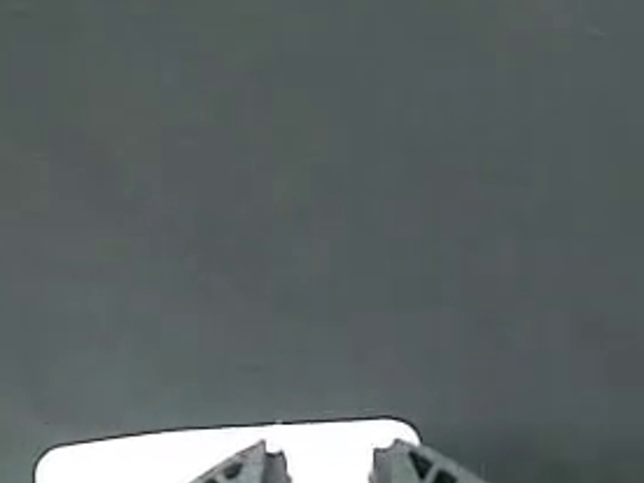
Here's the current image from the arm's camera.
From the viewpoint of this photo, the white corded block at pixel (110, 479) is 145 millimeters away.
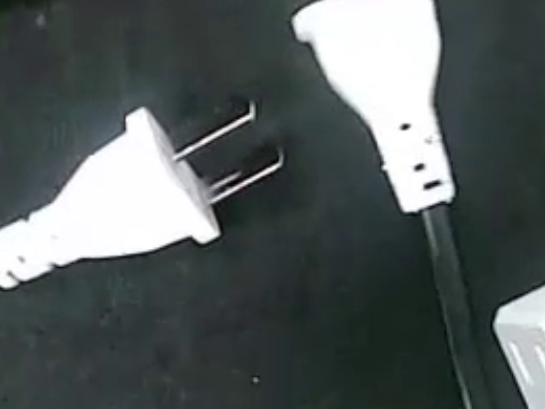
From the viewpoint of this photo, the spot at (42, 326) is 165 millimeters away.
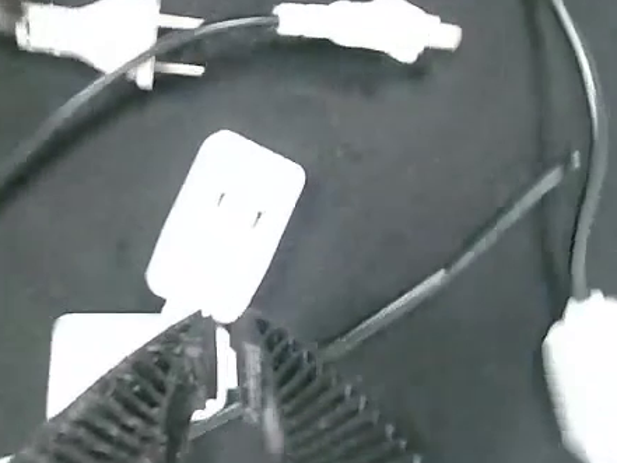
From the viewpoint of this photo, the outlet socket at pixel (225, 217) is 180 millimeters away.
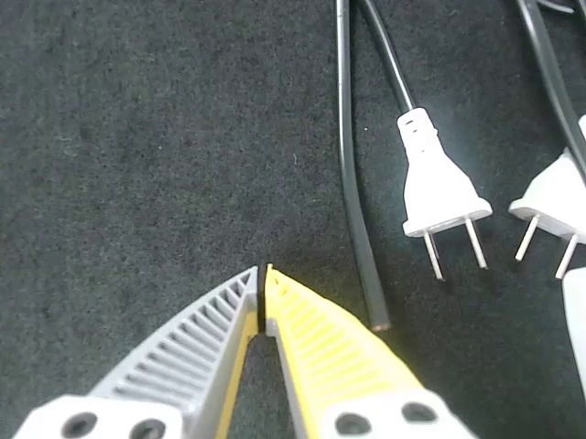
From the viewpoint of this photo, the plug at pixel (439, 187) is 125 millimeters away.
